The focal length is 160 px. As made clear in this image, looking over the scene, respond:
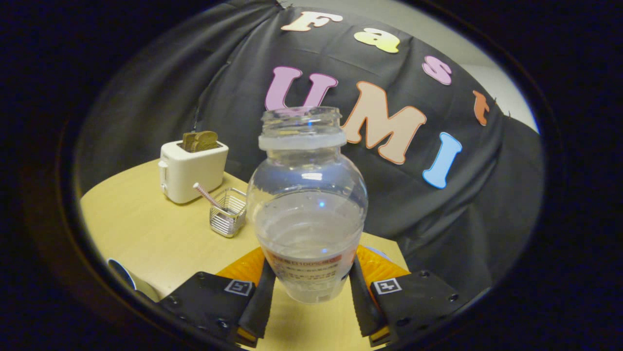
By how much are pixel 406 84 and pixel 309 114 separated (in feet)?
2.430

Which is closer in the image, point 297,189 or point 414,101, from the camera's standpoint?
point 297,189

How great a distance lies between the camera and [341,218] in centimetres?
7.3

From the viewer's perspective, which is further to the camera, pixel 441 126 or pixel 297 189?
pixel 441 126

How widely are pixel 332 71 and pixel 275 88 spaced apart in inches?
10.51

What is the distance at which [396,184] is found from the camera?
636 millimetres

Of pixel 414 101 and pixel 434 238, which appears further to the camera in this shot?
pixel 434 238

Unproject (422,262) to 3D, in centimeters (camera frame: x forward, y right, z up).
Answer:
(73.0, 69.8, -60.3)

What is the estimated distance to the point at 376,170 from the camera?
63.4cm

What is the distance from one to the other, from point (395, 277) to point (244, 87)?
89.9 cm

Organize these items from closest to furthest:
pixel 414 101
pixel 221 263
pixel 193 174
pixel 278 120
pixel 278 120, pixel 221 263, pixel 193 174, pixel 414 101

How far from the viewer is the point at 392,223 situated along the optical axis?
692mm

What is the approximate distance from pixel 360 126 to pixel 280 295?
67.1cm

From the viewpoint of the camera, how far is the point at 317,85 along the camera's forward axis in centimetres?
55.3

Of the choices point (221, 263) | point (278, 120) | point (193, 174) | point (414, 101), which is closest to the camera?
point (278, 120)

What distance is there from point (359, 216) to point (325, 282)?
0.058 m

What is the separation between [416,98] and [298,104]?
52.7cm

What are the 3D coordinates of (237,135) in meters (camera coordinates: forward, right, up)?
(0.690, -0.382, 0.261)

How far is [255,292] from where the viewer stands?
0.063m

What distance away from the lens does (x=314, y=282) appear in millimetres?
83

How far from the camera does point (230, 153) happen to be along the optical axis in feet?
2.386

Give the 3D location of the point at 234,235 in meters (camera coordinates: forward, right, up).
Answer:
(0.349, -0.204, -0.156)

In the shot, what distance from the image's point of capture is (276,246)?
0.073 metres
